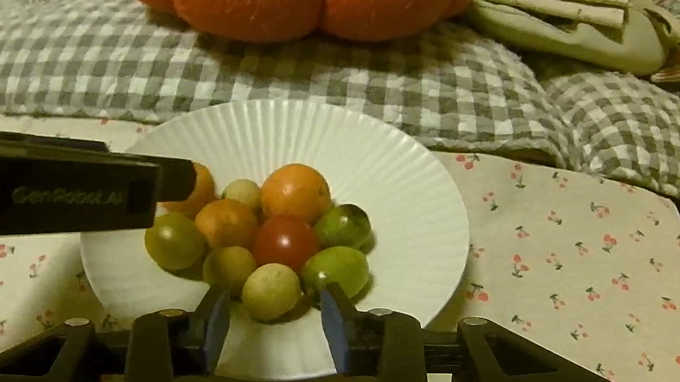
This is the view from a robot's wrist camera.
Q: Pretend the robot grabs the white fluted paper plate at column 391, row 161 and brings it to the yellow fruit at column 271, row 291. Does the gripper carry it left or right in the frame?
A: left
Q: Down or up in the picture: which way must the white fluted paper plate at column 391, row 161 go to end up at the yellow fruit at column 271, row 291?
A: down
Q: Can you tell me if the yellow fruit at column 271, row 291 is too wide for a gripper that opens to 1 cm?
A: yes
